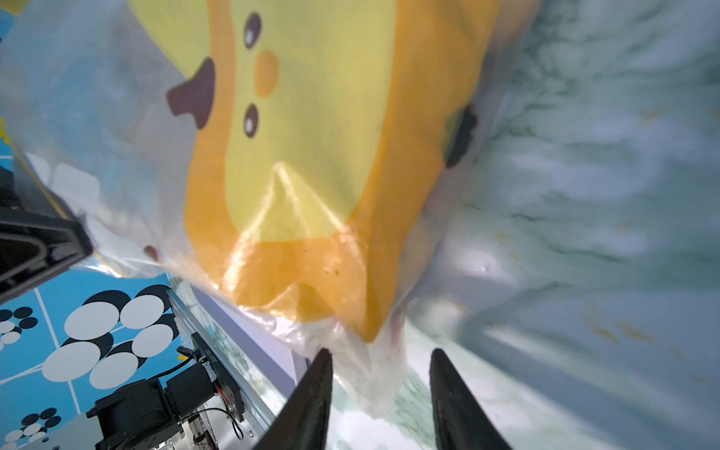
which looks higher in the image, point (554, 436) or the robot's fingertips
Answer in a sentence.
The robot's fingertips are higher in the image.

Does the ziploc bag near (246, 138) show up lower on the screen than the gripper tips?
No.

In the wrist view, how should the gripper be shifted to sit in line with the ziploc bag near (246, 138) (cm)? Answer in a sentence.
The offset is 3.4 cm left and 7.7 cm up.

